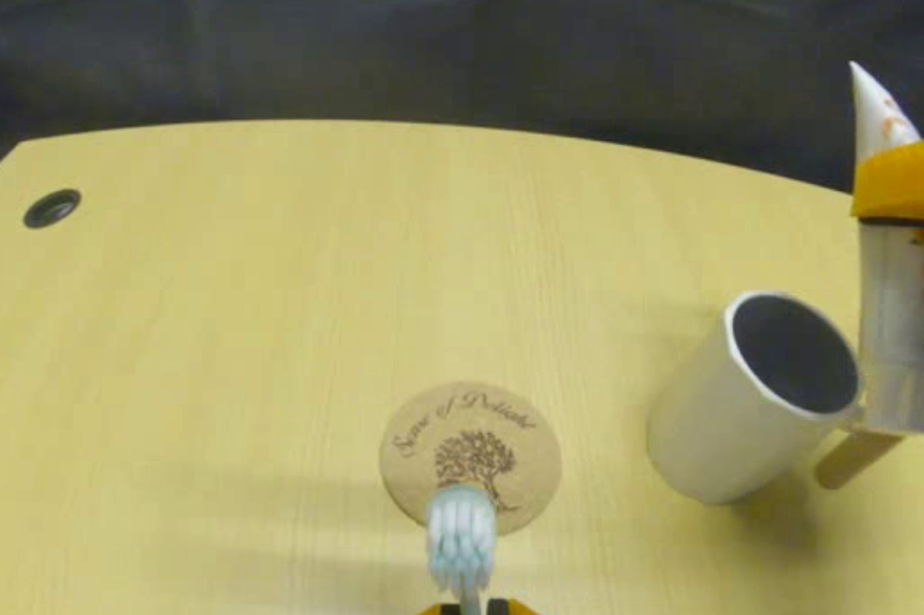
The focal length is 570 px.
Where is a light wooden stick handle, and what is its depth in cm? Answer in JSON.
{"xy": [851, 456], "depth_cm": 28.6}
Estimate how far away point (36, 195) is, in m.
0.47
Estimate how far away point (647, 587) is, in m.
0.30
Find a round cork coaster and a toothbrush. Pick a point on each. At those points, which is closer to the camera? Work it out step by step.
Round cork coaster: pixel (469, 435), depth ≈ 34.9 cm
Toothbrush: pixel (462, 515), depth ≈ 10.5 cm
Compare the depths: 10.5 < 34.9
Closer to the camera: toothbrush
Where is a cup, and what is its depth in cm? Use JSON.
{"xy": [764, 390], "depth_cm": 25.1}
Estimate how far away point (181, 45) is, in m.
0.60
